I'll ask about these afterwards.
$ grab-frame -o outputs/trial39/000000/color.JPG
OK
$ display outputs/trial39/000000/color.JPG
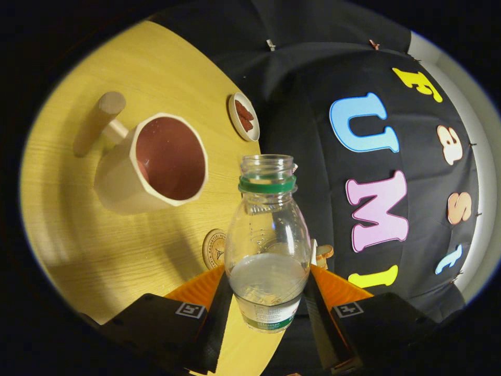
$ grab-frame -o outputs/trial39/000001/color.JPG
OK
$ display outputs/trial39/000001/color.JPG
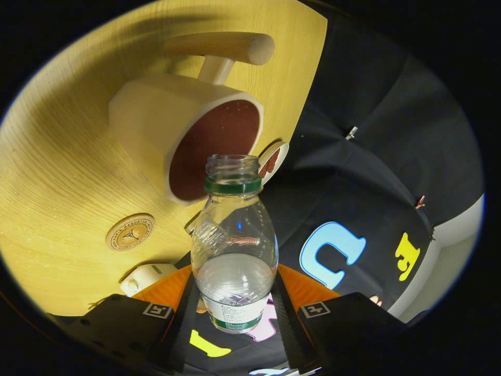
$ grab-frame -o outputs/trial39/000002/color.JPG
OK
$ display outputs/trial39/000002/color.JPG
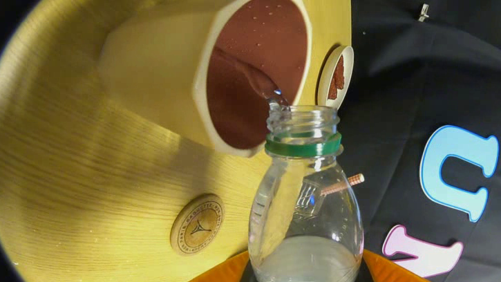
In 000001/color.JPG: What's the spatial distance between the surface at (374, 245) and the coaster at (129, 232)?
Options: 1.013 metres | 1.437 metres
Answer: 1.013 metres
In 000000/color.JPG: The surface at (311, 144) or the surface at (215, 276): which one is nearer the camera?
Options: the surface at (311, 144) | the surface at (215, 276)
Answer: the surface at (215, 276)
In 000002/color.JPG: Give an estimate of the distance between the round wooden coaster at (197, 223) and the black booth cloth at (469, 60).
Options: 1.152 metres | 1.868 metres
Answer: 1.152 metres
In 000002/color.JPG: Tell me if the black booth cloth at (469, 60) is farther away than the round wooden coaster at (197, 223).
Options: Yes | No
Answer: Yes
